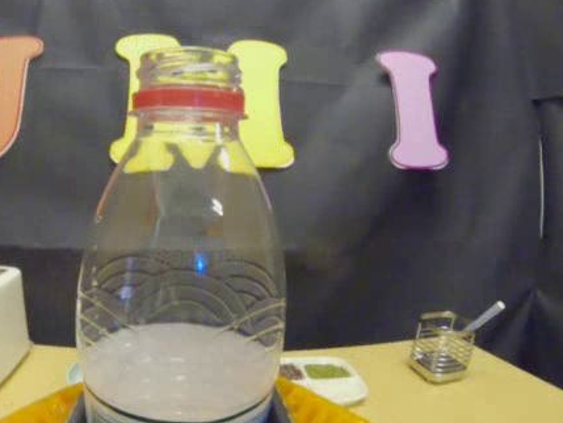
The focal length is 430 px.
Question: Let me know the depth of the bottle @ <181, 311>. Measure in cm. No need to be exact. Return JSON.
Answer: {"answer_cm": 9}

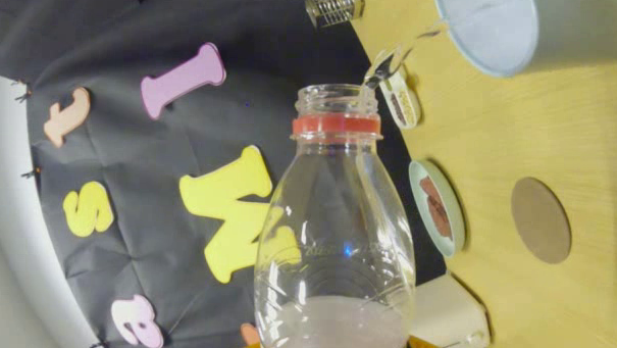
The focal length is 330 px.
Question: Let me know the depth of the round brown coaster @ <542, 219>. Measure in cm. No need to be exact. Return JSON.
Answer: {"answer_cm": 27}

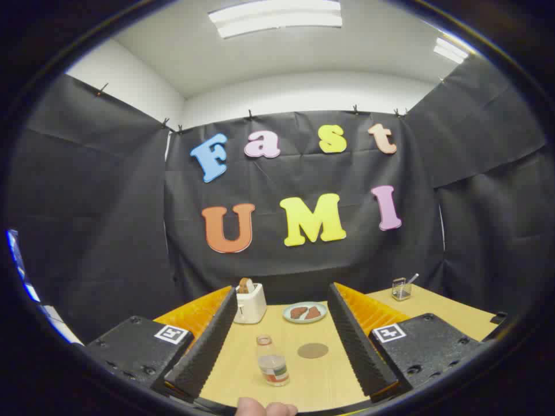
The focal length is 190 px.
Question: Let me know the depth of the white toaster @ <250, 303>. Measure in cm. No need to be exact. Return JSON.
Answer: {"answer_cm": 66}

